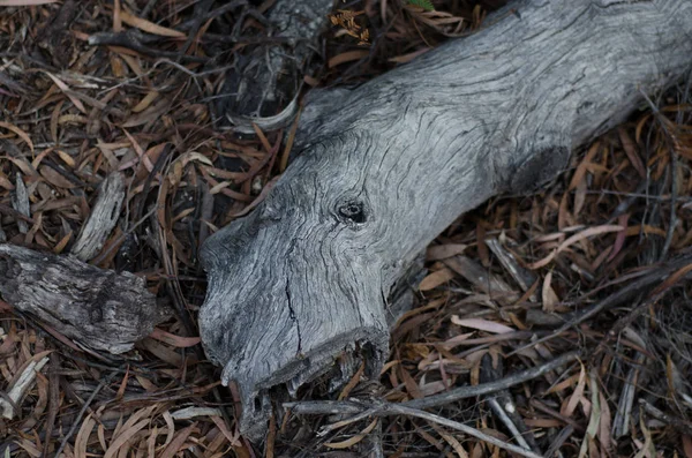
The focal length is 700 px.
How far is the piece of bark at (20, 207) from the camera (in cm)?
262.5
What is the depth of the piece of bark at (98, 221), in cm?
259.6
